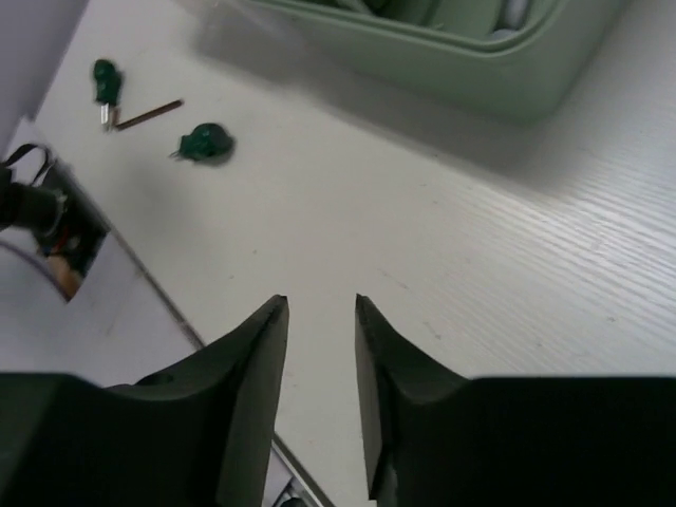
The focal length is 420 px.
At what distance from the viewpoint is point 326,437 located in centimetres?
30.4

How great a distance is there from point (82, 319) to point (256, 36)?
39.7 centimetres

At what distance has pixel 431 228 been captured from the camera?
0.289 m

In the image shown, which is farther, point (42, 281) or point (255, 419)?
point (42, 281)

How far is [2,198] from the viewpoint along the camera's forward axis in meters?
0.487

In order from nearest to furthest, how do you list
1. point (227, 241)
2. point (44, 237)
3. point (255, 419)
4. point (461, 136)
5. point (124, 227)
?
1. point (255, 419)
2. point (461, 136)
3. point (227, 241)
4. point (124, 227)
5. point (44, 237)

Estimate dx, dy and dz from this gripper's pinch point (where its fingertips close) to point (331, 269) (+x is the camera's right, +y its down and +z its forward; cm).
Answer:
(0.1, -0.9, 17.9)

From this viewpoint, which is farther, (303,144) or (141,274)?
(141,274)

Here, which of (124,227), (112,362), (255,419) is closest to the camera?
(255,419)

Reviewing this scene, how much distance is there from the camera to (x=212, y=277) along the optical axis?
400mm

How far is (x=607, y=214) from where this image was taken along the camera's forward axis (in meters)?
0.234

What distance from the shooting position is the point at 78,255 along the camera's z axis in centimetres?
54.2

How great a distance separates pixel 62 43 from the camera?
72.1cm

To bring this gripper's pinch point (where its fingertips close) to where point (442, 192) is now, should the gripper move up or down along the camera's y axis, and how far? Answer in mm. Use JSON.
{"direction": "up", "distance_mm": 64}

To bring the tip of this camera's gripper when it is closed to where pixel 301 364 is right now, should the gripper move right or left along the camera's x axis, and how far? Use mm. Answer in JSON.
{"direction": "left", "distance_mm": 23}

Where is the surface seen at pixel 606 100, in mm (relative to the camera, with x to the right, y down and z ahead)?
(160, -95, 244)

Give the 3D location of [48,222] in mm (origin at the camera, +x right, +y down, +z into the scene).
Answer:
(-387, -50, 545)

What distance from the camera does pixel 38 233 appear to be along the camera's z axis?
22.31 inches

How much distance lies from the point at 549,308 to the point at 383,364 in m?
0.193

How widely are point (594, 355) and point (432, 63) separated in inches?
7.18

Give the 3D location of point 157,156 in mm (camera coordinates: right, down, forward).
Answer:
(-215, -123, 490)

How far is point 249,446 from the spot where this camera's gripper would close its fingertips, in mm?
71

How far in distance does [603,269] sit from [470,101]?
0.430ft

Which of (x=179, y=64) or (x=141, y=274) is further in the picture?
(x=179, y=64)

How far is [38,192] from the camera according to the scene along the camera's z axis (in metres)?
0.534

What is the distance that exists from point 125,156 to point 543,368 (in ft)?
1.733

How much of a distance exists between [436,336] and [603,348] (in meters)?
0.094
